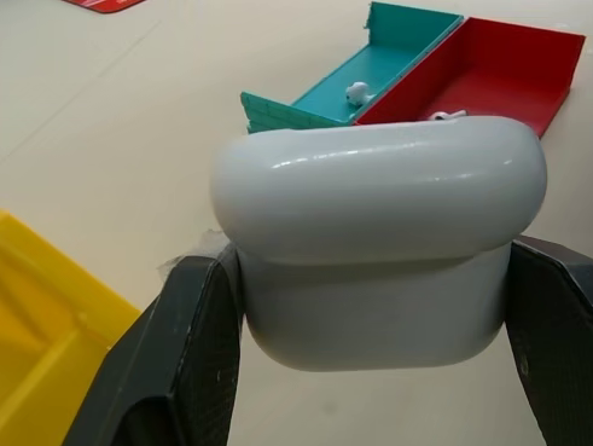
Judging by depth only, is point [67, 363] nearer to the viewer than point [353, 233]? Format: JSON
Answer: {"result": false}
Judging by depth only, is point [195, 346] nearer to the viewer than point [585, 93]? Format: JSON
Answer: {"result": true}
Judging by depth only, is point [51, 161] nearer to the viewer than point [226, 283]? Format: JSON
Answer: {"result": false}
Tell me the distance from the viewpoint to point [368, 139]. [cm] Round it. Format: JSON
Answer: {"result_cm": 8}
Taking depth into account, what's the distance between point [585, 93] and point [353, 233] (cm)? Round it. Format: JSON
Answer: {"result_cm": 29}
